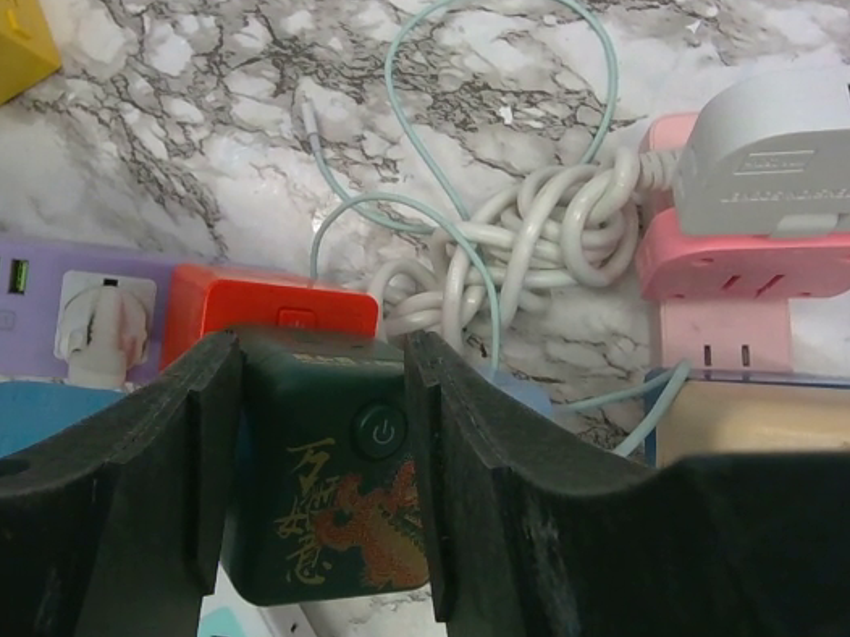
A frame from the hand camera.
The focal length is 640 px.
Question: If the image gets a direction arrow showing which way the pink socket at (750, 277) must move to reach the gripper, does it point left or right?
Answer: Left

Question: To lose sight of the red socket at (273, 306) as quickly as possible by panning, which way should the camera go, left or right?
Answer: Right

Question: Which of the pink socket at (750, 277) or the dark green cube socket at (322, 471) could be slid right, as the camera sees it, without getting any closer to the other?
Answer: The pink socket

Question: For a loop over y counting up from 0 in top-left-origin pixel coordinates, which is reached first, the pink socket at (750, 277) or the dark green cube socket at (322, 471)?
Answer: The pink socket

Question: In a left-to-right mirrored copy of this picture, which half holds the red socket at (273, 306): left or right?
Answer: Right

